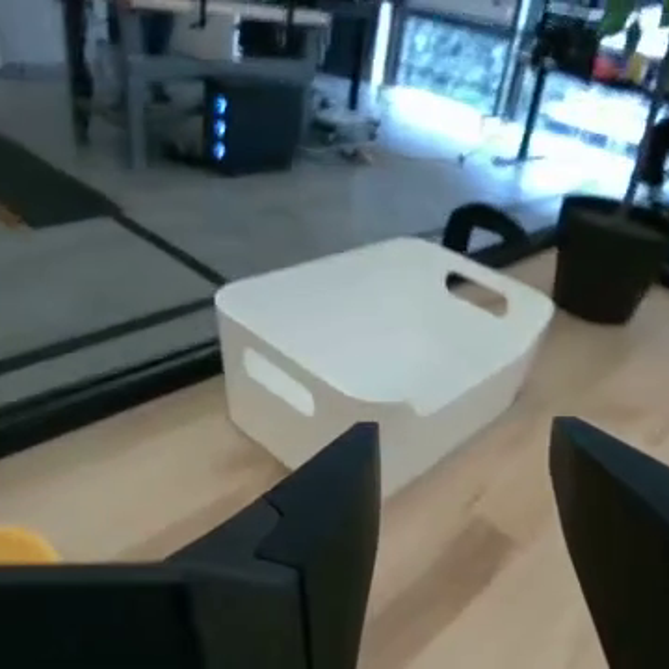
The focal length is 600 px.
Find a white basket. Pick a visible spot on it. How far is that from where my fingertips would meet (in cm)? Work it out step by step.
Where the fingertips would meet: at (464, 444), depth ~ 11.0 cm
White basket: at (355, 344), depth ~ 46.7 cm
Forward = object depth - fingertip depth = 46.7 - 11.0 = 35.7 cm
Right of the fingertips ~ -5.1 cm
Down from the fingertips ~ -1.5 cm
Straight-line distance = sqrt(forward**2 + right**2 + down**2) = sqrt(35.7**2 + (-5.1)**2 + (-1.5)**2) = 36.1 cm
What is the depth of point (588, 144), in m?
3.69
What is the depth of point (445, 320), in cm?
47.3
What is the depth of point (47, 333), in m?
1.78
